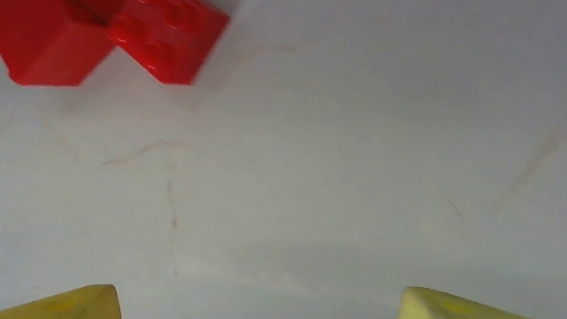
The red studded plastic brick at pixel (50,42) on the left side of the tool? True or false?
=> True.
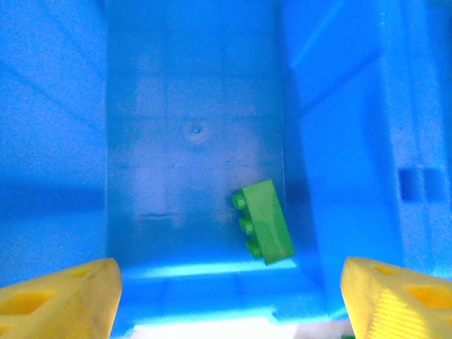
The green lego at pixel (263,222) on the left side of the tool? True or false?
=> False.
